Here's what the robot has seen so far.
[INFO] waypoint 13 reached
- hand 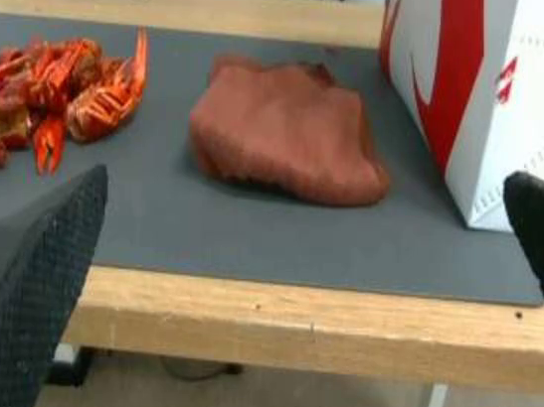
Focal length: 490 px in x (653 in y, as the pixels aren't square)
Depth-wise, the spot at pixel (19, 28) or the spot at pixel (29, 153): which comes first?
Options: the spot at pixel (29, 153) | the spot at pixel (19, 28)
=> the spot at pixel (29, 153)
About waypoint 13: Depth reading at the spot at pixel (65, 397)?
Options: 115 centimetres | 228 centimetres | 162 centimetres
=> 115 centimetres
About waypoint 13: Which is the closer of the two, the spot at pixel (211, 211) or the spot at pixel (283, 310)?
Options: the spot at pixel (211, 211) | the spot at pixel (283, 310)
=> the spot at pixel (283, 310)
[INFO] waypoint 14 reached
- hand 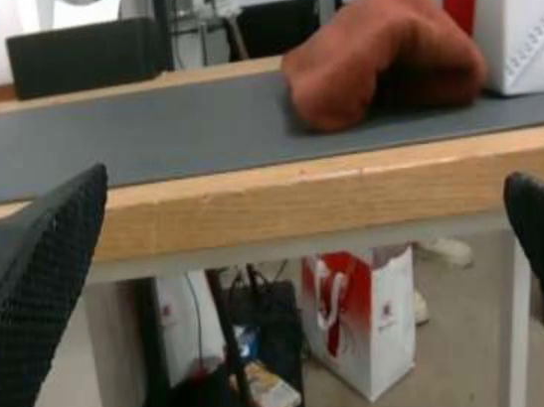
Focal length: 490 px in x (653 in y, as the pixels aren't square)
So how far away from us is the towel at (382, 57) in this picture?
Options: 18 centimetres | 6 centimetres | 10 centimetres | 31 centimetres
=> 31 centimetres
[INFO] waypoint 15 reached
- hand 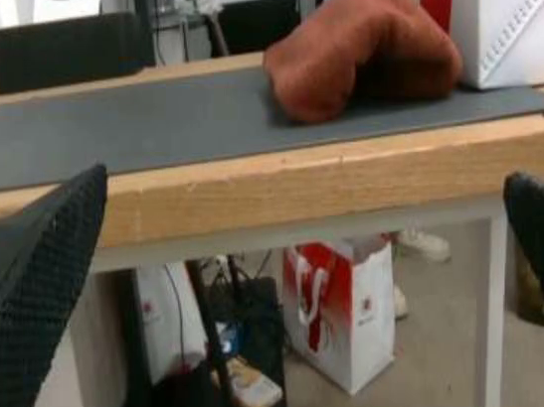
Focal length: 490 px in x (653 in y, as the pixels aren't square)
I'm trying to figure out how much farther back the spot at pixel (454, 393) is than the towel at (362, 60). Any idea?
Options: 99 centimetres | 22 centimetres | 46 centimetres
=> 99 centimetres
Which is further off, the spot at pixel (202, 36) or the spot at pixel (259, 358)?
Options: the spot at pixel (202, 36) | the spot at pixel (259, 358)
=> the spot at pixel (202, 36)
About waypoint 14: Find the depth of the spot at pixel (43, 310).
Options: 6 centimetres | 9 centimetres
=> 9 centimetres
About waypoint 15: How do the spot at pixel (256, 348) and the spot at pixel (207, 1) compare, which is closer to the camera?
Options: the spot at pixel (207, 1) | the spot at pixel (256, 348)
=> the spot at pixel (256, 348)
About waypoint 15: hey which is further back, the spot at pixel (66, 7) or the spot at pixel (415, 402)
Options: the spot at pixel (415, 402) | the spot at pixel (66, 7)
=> the spot at pixel (415, 402)
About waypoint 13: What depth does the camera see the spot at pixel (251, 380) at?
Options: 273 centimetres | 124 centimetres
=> 124 centimetres
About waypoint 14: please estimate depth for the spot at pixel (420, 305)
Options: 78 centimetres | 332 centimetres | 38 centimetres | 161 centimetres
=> 161 centimetres
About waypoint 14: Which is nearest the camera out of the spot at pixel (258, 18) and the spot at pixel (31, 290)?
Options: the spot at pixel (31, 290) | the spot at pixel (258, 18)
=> the spot at pixel (31, 290)
